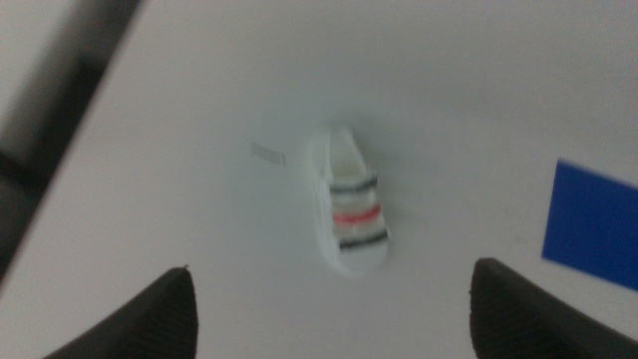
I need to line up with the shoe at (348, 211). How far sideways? 1.8 cm to the right
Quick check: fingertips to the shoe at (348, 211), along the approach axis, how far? 20.7 cm
